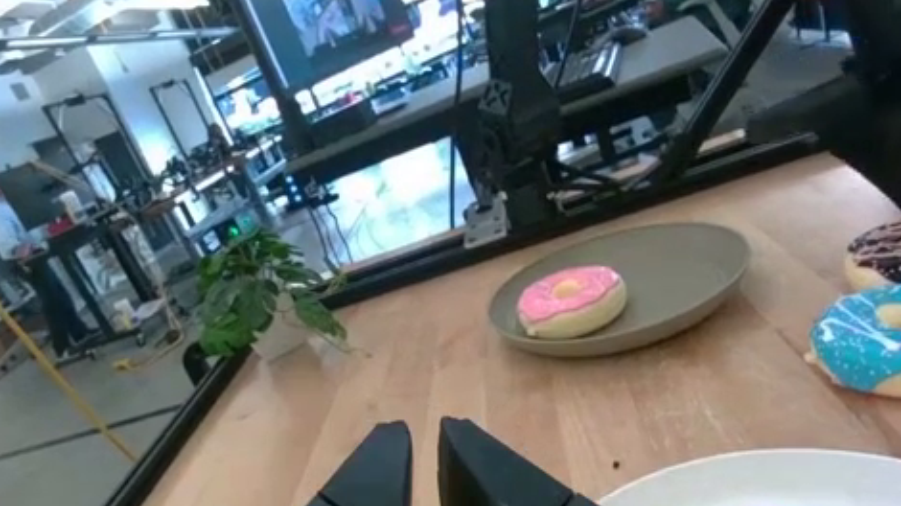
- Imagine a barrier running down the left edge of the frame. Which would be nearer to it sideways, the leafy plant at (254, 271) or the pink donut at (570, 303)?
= the leafy plant
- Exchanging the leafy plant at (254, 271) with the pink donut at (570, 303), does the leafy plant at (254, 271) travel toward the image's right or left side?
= right
